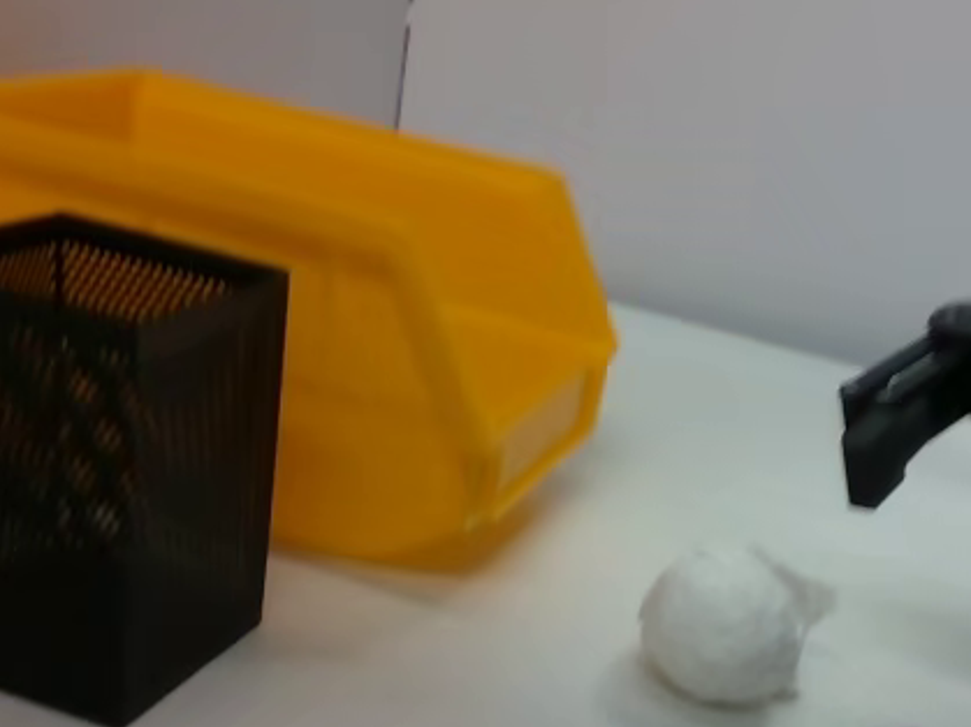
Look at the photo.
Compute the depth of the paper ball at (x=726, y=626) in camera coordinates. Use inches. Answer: 16.0
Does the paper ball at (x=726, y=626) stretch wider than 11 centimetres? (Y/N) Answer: N
